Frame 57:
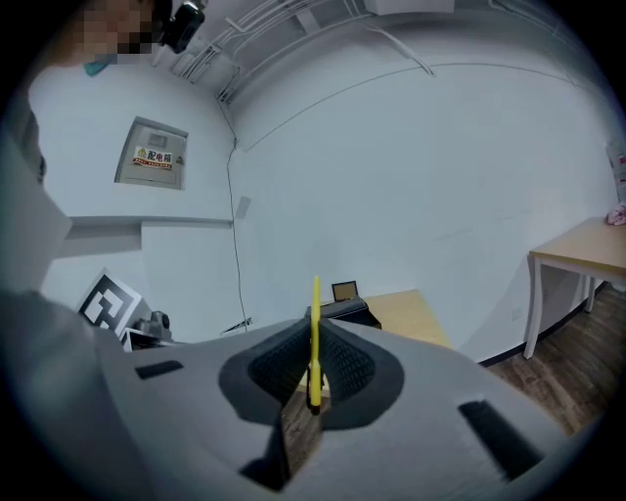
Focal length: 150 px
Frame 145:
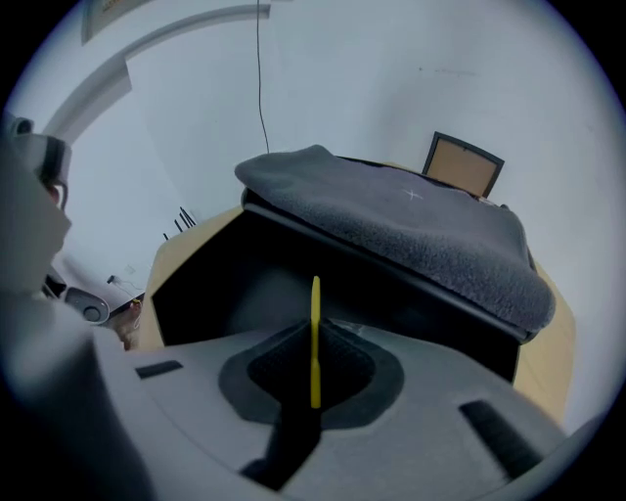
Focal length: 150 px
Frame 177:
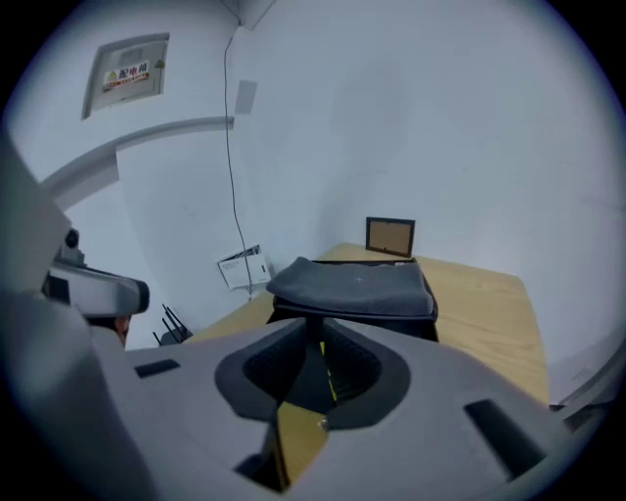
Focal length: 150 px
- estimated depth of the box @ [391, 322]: 17 centimeters
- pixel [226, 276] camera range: 83 centimeters
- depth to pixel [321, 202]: 57 centimeters
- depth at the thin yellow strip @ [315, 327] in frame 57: 11 centimeters
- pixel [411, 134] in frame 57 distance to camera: 62 centimeters
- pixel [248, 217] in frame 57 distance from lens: 117 centimeters
